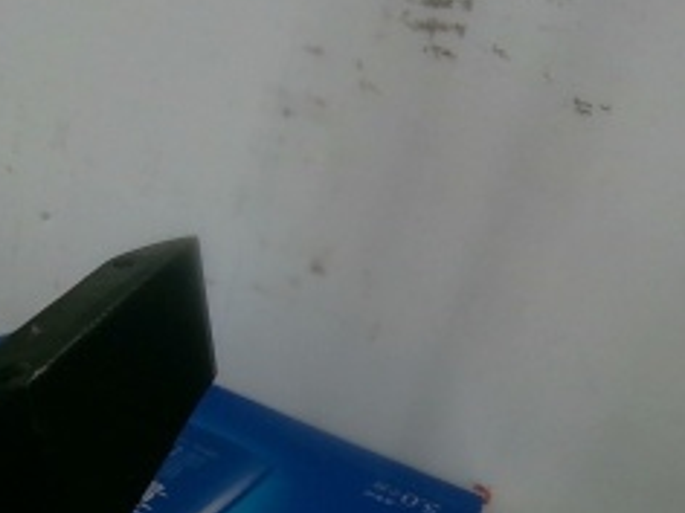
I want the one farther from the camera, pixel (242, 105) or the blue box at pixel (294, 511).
pixel (242, 105)

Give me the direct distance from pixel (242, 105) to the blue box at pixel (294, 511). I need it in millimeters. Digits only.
186

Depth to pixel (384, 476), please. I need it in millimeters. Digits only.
295

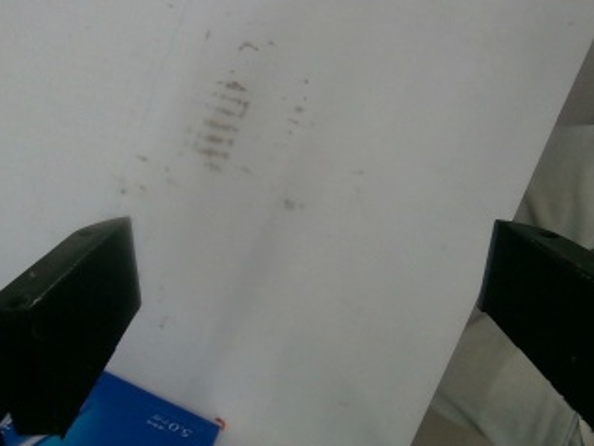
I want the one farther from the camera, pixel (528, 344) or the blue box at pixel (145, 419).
blue box at pixel (145, 419)

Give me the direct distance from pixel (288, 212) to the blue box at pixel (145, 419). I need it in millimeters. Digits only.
189

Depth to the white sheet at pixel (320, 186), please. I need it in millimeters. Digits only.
320

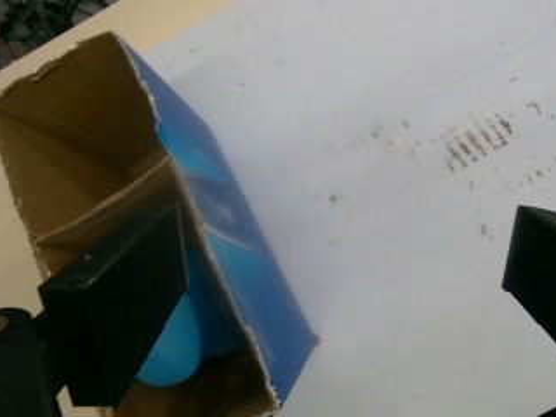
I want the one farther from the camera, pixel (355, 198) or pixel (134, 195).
pixel (355, 198)

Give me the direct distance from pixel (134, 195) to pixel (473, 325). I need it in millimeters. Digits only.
302

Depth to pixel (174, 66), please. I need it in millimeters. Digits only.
418

